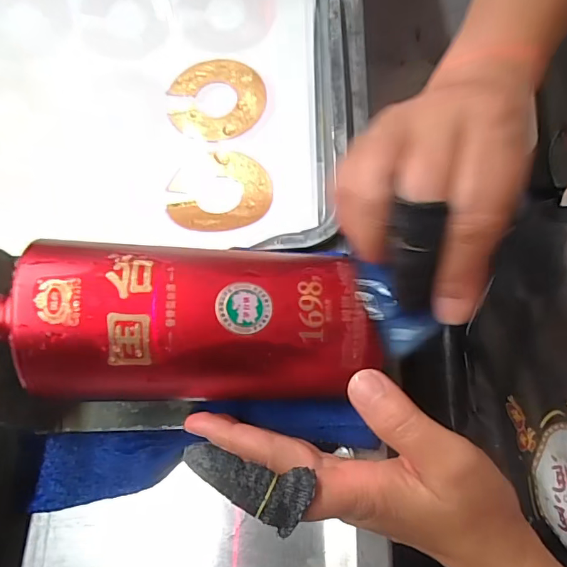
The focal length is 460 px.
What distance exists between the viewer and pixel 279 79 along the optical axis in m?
0.430

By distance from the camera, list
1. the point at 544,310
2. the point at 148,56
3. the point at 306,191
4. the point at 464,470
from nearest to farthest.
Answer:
the point at 464,470
the point at 544,310
the point at 306,191
the point at 148,56

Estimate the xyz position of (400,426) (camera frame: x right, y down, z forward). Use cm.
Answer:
(5.1, 6.3, 19.1)

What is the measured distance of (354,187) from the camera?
196 millimetres

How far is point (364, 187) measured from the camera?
0.191 meters

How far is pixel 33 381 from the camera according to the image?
21.3 cm

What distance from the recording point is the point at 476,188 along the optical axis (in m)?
0.177

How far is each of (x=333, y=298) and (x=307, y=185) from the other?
17.1 cm

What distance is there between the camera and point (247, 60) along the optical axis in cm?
43.7

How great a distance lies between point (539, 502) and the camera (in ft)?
0.908

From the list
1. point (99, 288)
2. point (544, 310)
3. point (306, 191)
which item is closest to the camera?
point (99, 288)

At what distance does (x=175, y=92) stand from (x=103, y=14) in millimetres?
113

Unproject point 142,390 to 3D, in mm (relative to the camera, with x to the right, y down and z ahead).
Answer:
(-70, 55, 227)

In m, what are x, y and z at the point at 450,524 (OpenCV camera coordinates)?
(0.074, 0.107, 0.186)

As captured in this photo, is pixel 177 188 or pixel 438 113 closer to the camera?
pixel 438 113

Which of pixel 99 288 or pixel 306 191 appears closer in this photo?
pixel 99 288

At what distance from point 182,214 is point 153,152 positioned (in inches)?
3.03

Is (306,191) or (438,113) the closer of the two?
(438,113)

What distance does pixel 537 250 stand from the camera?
0.270 meters

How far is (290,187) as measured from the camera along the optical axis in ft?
1.253

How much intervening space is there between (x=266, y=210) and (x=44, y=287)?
7.76 inches

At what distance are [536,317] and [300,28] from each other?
1.072ft

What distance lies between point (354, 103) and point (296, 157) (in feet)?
0.222
